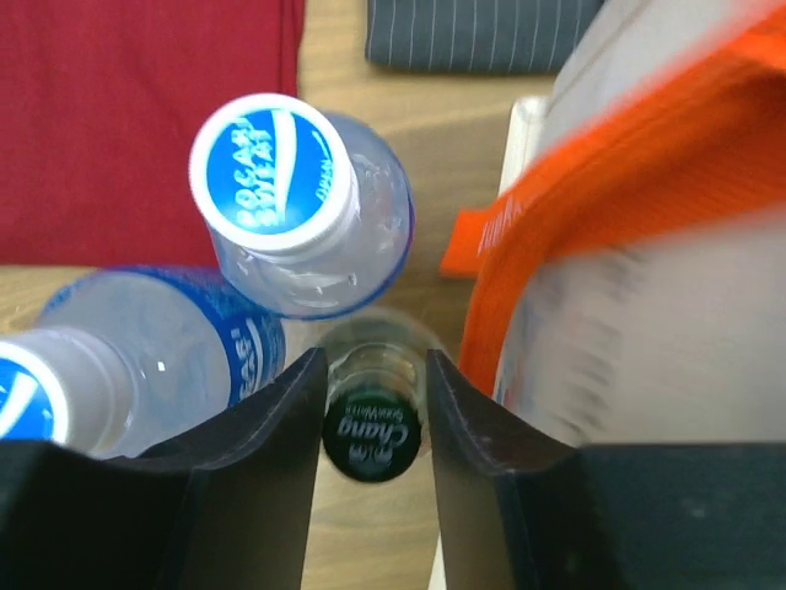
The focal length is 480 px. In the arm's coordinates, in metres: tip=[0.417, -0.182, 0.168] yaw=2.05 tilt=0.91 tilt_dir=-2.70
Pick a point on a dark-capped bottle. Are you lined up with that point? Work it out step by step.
Dark-capped bottle: pixel (372, 430)
Where the gripper would land if it went straight down: (375, 361)
Gap right in the image: about -0.001 m
Gap up in the image: about -0.017 m
Image right, in the arm's axes = (cos(yaw), sin(yaw)) = (cos(2.05), sin(2.05)) = (-0.461, 0.887)
Image up, in the arm's axes = (-sin(yaw), cos(yaw)) = (-0.887, -0.461)
Move = gap right * image right + gap up * image up = -0.001 * (-0.461, 0.887) + (-0.017) * (-0.887, -0.461) = (0.016, 0.007) m
Target = tip + move = (0.417, -0.182) + (0.016, 0.007) = (0.433, -0.175) m
Length of the move = sqrt(0.016^2 + 0.007^2) = 0.017 m
Lined up (within 0.02 m)? 0.017 < 0.02, so yes
